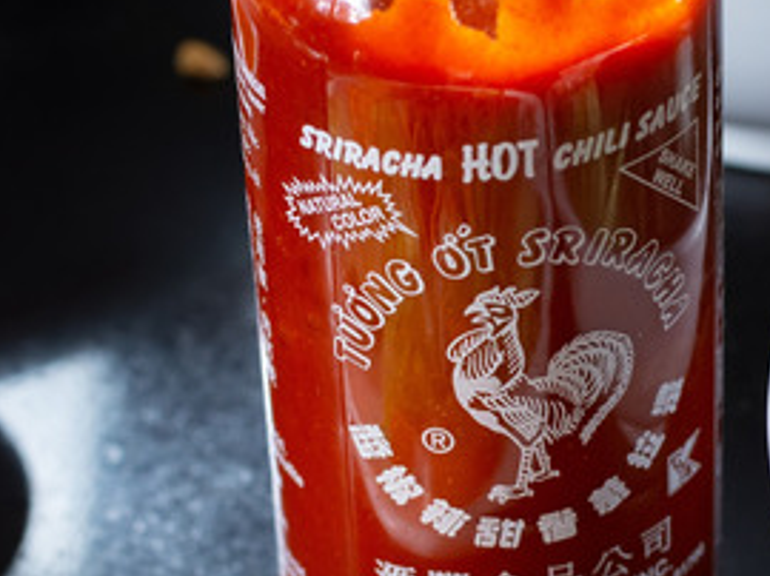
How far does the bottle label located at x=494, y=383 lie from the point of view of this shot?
Approximately 48.8 centimeters.
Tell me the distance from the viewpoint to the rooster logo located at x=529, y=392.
It's roughly 49.0 centimeters from the lens.
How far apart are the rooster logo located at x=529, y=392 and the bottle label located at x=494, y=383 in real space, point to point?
approx 0.5 centimeters
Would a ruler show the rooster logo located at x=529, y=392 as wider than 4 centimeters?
No.
